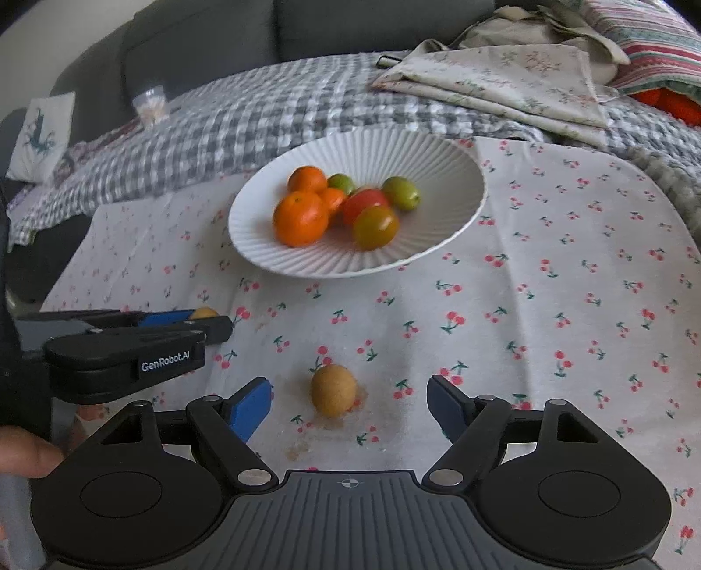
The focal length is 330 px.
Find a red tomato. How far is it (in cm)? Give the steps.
Position in the image: (371, 197)
Edge pixels: (342, 216), (383, 193)
Size in pixels = sqrt((383 - 342)^2 + (216 - 193)^2) = 47 px
Real size: about 3.7 cm
Distance from the camera = focal length * real size / size in pixels = 330 * 3.7 / 47 = 26.0 cm
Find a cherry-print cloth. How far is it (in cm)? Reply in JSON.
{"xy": [568, 291], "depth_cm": 20.0}
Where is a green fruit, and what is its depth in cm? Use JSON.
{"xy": [402, 194], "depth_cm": 25.2}
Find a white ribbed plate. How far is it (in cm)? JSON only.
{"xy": [449, 181], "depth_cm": 25.9}
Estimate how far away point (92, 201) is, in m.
0.439
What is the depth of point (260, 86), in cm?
50.6
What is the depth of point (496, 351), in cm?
18.7
